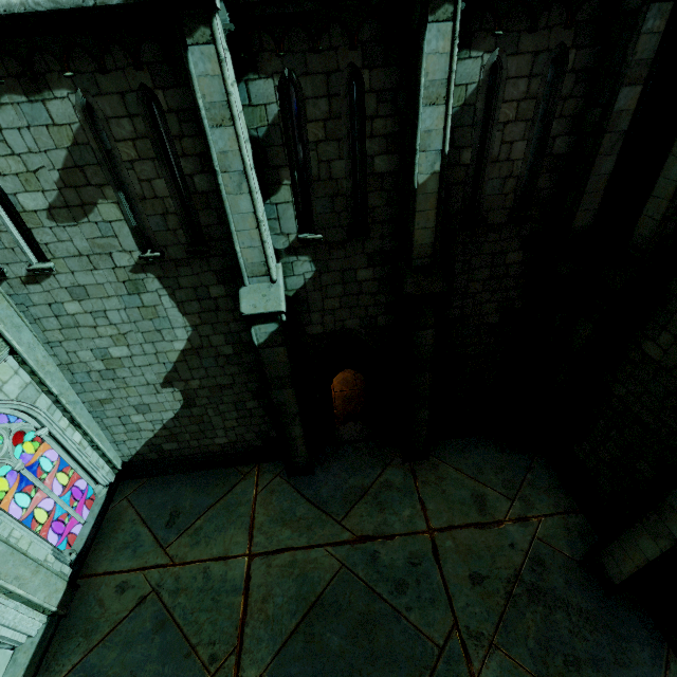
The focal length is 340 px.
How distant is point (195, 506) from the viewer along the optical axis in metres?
8.92

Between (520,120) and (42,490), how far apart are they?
12.2m

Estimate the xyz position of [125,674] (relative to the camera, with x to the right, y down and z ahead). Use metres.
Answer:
(-4.05, 6.38, 6.43)

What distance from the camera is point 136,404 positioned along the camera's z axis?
28.1 ft

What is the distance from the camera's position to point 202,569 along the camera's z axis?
7730 mm

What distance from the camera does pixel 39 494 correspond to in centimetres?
782

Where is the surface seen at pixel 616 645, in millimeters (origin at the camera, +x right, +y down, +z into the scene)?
(5098, 5642, 6215)

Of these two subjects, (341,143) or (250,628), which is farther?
(250,628)

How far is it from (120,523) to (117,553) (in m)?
0.79

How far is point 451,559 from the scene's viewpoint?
7.51 m

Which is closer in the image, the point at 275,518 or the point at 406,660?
the point at 406,660

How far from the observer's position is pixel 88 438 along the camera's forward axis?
8.66 meters

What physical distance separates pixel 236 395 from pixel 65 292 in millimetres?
4183

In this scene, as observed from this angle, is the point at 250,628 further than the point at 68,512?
No

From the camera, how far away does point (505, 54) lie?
518cm

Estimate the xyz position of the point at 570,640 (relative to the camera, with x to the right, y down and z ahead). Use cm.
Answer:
(433, 564, 632)

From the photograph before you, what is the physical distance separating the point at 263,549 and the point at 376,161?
8661mm

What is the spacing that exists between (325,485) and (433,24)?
31.1 ft

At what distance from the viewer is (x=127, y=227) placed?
622 centimetres

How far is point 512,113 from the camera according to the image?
568cm

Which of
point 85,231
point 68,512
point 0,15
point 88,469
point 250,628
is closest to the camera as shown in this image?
point 0,15

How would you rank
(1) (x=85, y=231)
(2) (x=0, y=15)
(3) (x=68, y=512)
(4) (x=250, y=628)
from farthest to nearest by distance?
1. (3) (x=68, y=512)
2. (4) (x=250, y=628)
3. (1) (x=85, y=231)
4. (2) (x=0, y=15)

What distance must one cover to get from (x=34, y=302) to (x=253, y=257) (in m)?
4.71
